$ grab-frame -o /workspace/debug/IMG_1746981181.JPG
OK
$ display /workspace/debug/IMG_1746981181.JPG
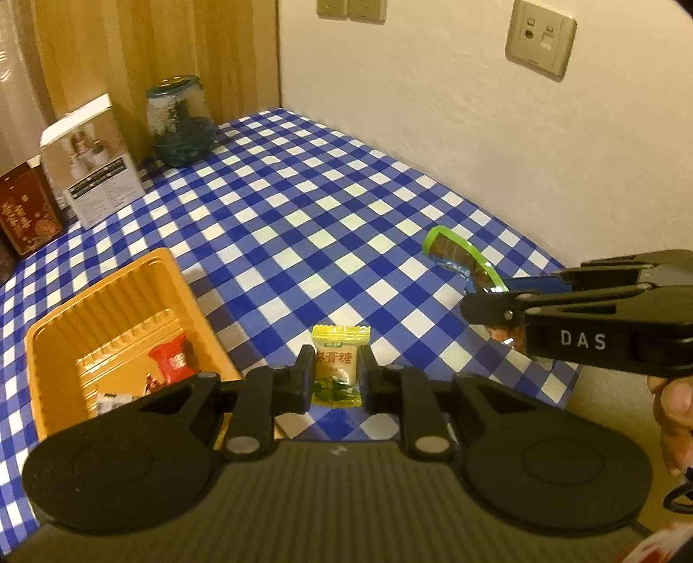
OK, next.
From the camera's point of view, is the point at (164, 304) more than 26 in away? No
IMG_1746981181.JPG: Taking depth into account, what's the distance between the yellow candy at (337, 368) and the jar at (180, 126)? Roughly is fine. Around 21 in.
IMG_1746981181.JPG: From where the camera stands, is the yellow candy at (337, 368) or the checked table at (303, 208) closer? The yellow candy is closer to the camera.
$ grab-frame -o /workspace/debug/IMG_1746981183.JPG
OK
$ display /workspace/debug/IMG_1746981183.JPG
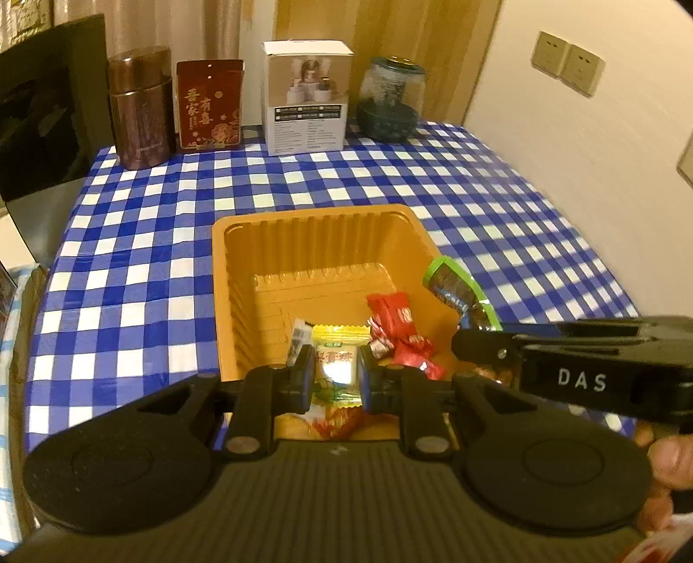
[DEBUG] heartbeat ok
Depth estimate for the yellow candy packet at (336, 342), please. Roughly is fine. About 6 in from the camera.
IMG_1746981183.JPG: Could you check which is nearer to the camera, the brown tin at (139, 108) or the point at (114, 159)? Should be the brown tin at (139, 108).
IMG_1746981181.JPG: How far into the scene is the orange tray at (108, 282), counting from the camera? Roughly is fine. It's about 11 in away.
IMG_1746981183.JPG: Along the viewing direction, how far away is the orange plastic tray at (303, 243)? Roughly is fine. The orange plastic tray at (303, 243) sits about 13 in away.
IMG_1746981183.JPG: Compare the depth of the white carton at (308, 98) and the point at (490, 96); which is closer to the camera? The closer one is the white carton at (308, 98).
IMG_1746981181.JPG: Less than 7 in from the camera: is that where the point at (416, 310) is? No
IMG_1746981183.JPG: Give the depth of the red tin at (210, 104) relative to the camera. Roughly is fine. Roughly 17 in.
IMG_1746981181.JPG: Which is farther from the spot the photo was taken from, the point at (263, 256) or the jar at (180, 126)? The jar at (180, 126) is more distant.
